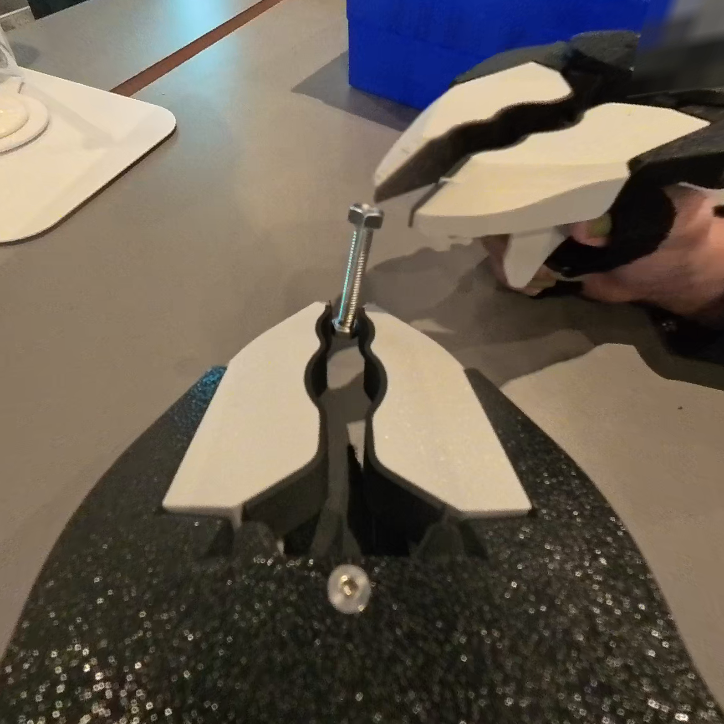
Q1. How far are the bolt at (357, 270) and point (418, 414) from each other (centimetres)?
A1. 5.2 cm.

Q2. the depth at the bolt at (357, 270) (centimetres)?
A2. 11.3 cm.

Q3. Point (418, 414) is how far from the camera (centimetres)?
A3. 8.4 cm.

